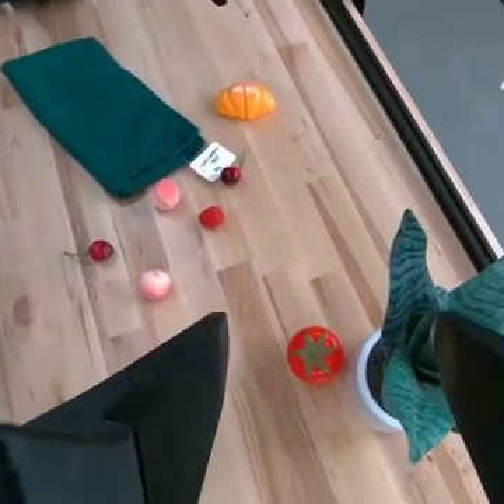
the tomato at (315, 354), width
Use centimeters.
Around 5.4 centimeters.
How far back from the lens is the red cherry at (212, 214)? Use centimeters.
Around 50.0 centimeters.
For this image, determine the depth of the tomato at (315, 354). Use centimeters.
Around 42.2 centimeters.
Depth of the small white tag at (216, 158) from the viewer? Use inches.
Around 21.4 inches.
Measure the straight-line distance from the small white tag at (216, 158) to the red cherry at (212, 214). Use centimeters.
Around 8.2 centimeters.
